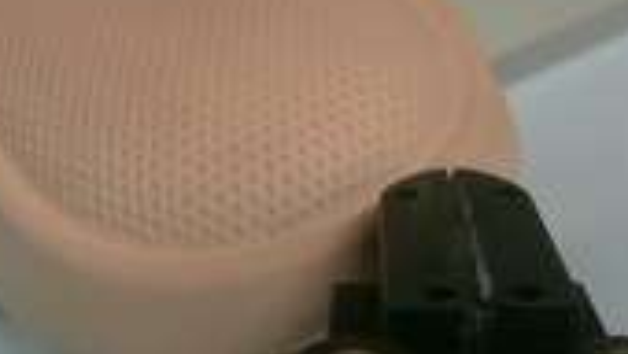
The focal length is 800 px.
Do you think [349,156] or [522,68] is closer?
[349,156]

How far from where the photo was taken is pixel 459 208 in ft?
0.316

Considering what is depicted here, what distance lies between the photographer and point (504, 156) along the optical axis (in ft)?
0.429

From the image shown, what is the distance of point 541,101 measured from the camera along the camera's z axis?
17.1 cm

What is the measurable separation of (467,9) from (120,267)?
0.382 feet

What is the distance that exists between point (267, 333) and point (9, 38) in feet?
0.213

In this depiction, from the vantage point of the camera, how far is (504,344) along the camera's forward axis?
0.249 feet

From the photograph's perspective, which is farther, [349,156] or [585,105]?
[585,105]

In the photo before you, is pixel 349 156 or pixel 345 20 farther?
pixel 345 20

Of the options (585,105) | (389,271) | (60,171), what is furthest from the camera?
(585,105)

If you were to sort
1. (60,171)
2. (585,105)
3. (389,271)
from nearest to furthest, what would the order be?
(389,271)
(60,171)
(585,105)

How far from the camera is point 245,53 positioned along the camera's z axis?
129 millimetres

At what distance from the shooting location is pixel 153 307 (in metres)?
0.102

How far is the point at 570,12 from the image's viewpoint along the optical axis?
0.608ft

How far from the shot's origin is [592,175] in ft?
0.519

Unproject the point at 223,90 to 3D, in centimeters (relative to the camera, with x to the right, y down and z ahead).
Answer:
(-1.3, -1.3, 12.1)

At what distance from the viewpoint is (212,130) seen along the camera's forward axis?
0.366ft

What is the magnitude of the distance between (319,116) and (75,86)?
3.5cm

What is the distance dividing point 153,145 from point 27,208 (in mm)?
18

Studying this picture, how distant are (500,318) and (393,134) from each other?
1.87 inches

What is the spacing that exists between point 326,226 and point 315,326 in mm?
14

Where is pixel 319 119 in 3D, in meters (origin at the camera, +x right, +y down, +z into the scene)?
(0.001, -0.008, 0.115)

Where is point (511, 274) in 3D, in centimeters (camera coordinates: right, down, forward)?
(2.0, 1.0, 8.0)
